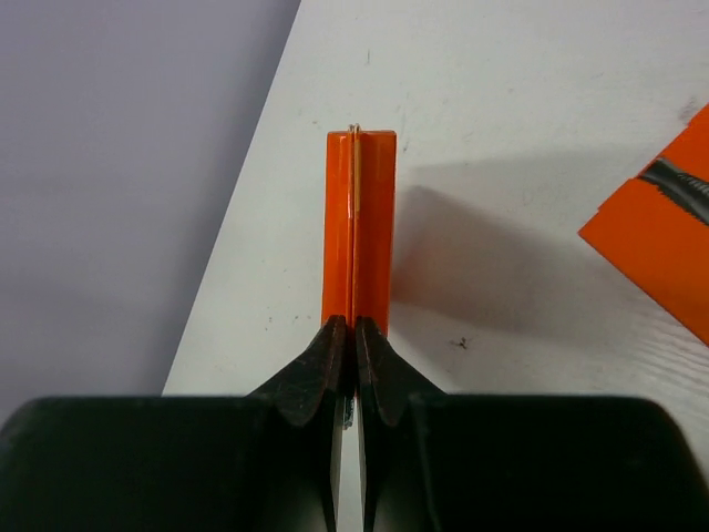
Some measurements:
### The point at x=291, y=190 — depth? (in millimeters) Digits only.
468

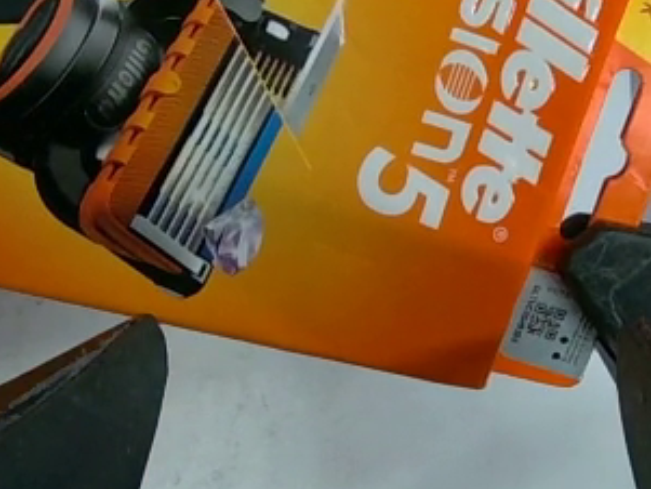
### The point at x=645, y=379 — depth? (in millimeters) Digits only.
126

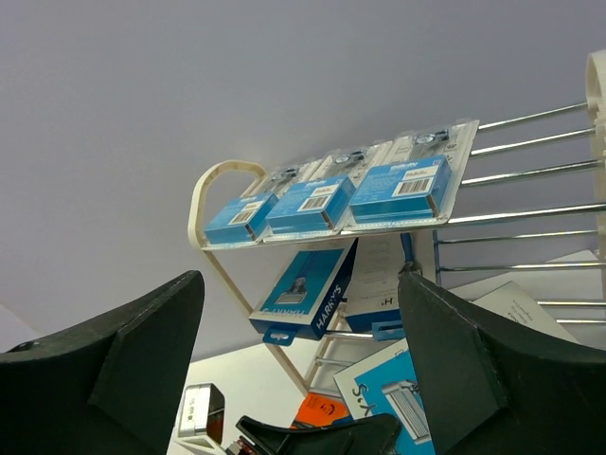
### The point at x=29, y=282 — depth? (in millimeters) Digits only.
799

